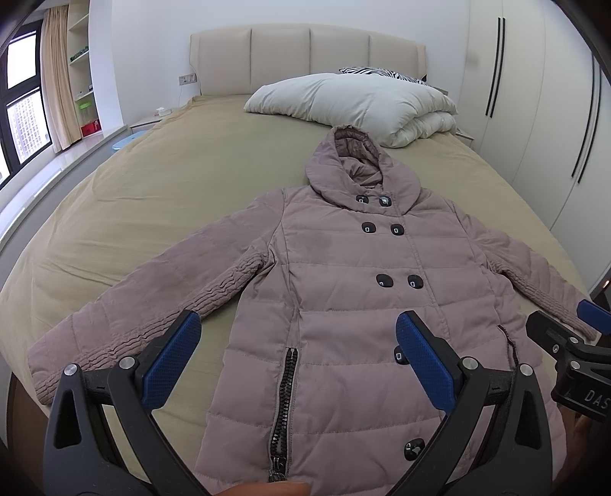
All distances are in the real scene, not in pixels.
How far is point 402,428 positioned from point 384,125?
30.28 inches

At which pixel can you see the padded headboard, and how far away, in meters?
(306, 57), 1.279 meters

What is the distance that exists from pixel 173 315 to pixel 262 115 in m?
0.997

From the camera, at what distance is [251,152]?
0.642 meters

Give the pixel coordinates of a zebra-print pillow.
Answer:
(382, 73)

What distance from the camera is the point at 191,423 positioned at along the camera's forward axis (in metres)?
0.173

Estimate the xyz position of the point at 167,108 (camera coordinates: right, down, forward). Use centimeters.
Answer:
(-108.5, -118.7, 148.7)

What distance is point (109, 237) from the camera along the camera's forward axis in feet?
1.240

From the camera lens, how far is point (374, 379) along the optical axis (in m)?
0.200

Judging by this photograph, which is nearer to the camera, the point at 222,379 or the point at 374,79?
the point at 222,379

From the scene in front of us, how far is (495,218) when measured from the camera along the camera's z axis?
446mm

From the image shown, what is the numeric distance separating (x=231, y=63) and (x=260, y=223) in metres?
1.623

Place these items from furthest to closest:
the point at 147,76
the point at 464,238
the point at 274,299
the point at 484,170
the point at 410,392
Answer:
the point at 147,76, the point at 484,170, the point at 464,238, the point at 274,299, the point at 410,392

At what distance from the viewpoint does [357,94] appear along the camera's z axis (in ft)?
2.140

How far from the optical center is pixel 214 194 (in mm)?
481

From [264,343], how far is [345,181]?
0.325 metres

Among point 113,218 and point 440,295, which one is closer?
point 440,295

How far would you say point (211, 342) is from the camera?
239 millimetres

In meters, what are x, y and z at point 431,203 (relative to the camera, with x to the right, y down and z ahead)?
(0.264, -0.092, 0.407)

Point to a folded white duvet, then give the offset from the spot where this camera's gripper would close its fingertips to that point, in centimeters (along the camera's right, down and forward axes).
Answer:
[355,103], offset (19.3, -52.4, 53.0)

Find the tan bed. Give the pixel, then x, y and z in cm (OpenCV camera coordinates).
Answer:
(153, 198), at (-34.0, -12.1, 47.4)

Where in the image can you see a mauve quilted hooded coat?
[344, 267]
